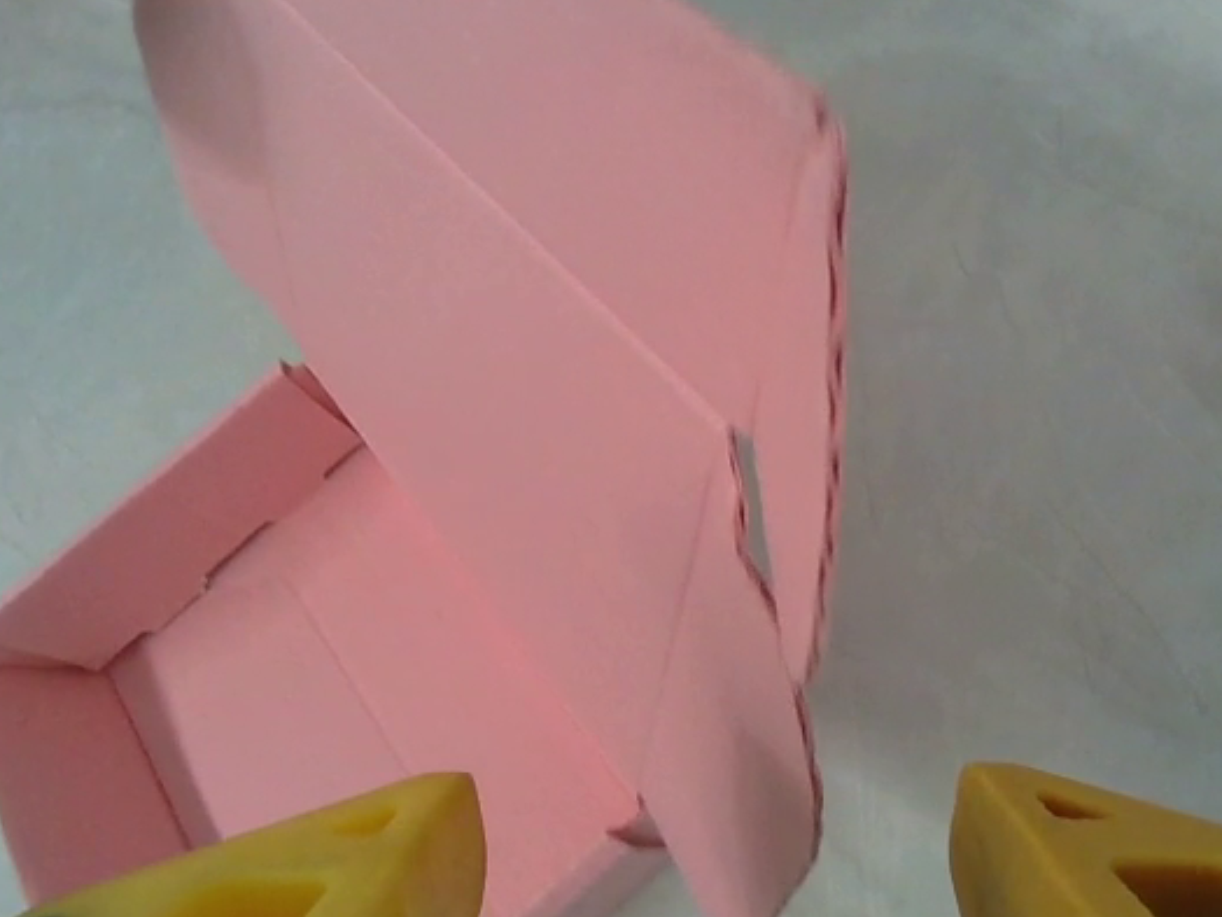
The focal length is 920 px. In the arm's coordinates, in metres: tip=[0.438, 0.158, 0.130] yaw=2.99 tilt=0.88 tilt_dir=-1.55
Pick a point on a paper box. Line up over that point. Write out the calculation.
Paper box: pixel (532, 211)
Going straight down, the gripper lands at: (756, 832)
Gap right in the image ≈ -0.020 m
Gap up in the image ≈ 0.070 m
Image right, in the arm's axes = (cos(yaw), sin(yaw)) = (cos(2.99), sin(2.99)) = (-0.989, 0.151)
Image up, in the arm's axes = (-sin(yaw), cos(yaw)) = (-0.151, -0.989)
Move = gap right × image right + gap up × image up = -0.020 × (-0.989, 0.151) + 0.070 × (-0.151, -0.989) = (0.009, -0.072) m
Target = tip + move = (0.438, 0.158) + (0.009, -0.072) = (0.447, 0.086) m
Length of the move = √(0.009² + (-0.072)²) = 0.073 m
Lined up before moving (within 0.02 m)? 0.073 ≥ 0.02, so no
